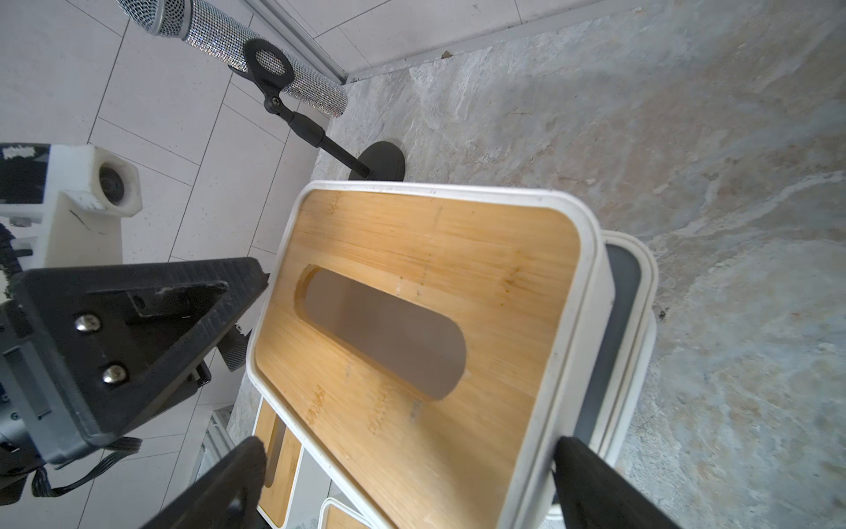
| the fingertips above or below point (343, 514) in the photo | above |
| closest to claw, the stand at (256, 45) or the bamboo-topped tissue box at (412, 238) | bamboo-topped tissue box |
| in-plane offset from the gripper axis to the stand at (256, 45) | left 165 mm, up 155 mm |
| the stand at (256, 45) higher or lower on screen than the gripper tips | higher |
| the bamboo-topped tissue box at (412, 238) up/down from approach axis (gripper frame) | up 45 mm |
